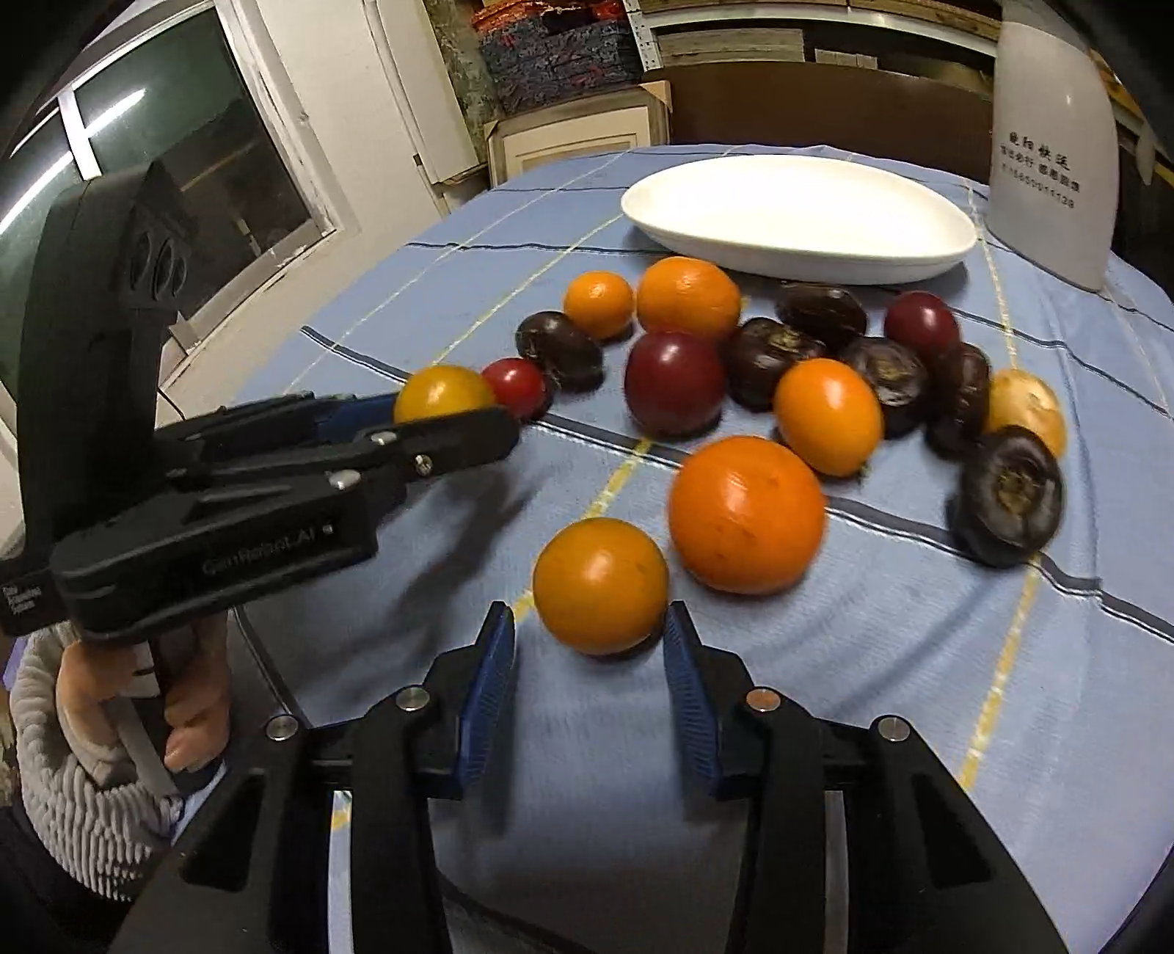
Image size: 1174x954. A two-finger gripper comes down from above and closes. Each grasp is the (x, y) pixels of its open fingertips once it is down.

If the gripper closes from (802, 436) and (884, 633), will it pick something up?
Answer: No

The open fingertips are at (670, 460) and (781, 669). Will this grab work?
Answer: Yes

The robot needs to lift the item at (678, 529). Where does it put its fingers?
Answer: [[648, 521], [845, 548]]

